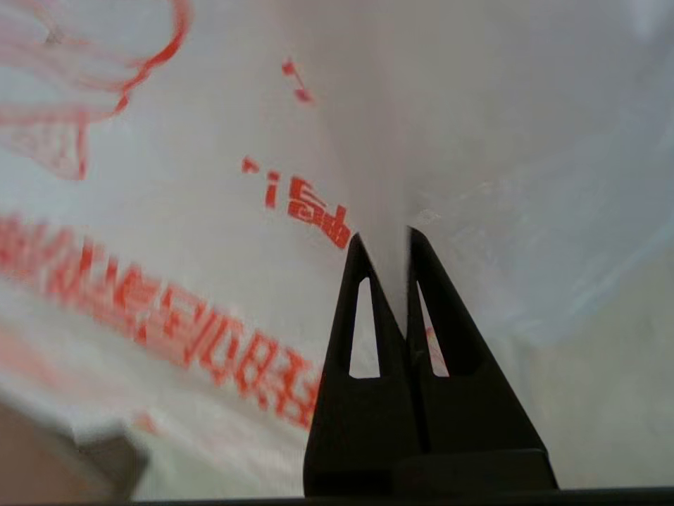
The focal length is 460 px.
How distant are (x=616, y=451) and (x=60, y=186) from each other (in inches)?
14.37

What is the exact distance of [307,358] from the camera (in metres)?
0.23

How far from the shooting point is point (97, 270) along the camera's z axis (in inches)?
8.98

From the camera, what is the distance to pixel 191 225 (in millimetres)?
226

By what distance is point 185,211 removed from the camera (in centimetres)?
22.5

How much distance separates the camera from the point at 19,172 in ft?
0.74

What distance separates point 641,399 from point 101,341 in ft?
1.03

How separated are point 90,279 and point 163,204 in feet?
0.17

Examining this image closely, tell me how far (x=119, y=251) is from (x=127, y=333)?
0.132 ft

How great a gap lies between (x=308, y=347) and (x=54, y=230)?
0.14 metres

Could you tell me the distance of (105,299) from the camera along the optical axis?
22.8 centimetres

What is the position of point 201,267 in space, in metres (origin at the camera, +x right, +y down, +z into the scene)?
(-0.066, 0.007, 0.228)

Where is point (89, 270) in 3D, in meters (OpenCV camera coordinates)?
(-0.121, 0.009, 0.228)

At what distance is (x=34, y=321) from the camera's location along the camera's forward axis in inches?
8.82

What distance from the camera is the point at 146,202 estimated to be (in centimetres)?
22.6

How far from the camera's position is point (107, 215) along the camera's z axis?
8.96 inches

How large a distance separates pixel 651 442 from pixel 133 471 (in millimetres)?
420

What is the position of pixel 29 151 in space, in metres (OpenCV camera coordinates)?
(-0.146, -0.048, 0.222)
